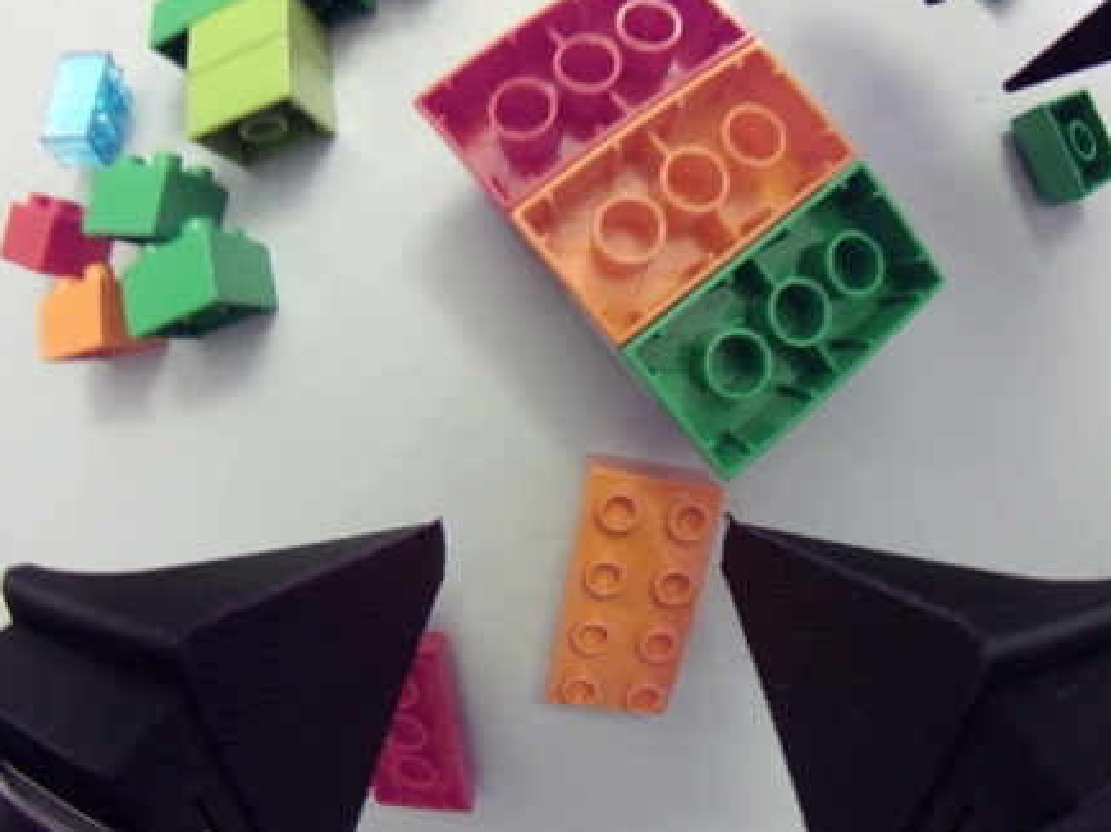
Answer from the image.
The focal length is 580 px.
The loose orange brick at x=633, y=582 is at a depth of 12.9 cm.
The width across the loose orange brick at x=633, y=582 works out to 3.0 cm.
